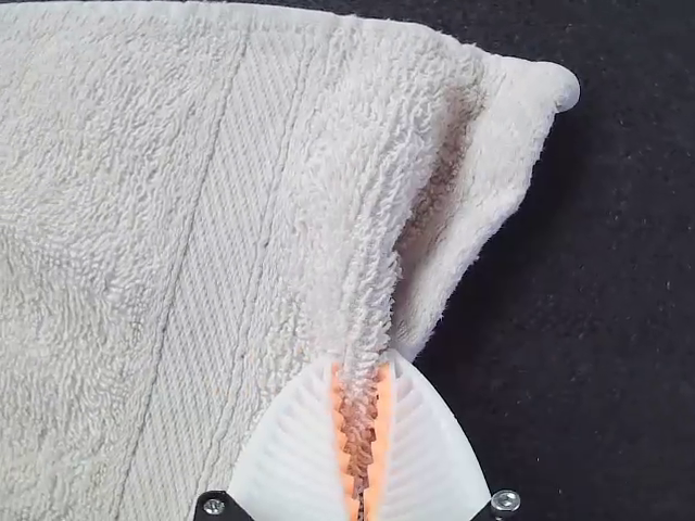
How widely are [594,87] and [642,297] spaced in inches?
2.24

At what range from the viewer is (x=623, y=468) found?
11.9 cm

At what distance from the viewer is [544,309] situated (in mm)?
130

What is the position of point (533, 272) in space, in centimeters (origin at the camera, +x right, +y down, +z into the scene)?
(4.1, 0.0, 13.2)

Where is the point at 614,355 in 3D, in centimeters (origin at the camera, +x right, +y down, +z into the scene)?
(6.0, 1.9, 12.5)

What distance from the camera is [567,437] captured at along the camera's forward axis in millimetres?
123

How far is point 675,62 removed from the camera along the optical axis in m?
0.140

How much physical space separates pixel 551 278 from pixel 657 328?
30 mm

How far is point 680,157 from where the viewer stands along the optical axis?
133 millimetres

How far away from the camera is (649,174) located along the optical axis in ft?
0.438

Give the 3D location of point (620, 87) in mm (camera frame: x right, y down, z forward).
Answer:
(72, -50, 140)

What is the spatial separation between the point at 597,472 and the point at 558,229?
0.058m

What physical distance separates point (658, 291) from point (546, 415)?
4.1 cm

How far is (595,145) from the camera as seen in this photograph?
137mm

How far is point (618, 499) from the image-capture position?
0.118m

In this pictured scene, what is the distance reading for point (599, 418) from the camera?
123 mm

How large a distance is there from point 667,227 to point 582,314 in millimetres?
33
